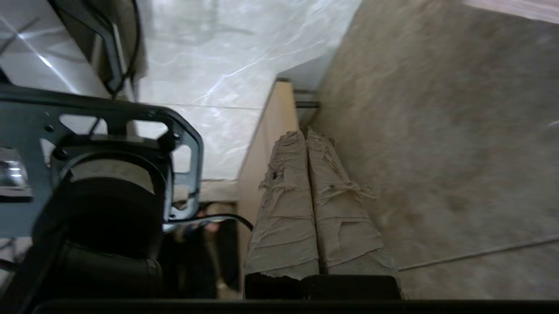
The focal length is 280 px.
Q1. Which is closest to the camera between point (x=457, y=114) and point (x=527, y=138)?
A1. Point (x=527, y=138)

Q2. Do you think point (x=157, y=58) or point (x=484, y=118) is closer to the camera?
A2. Point (x=484, y=118)

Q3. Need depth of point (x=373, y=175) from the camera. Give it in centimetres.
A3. 52.4 centimetres

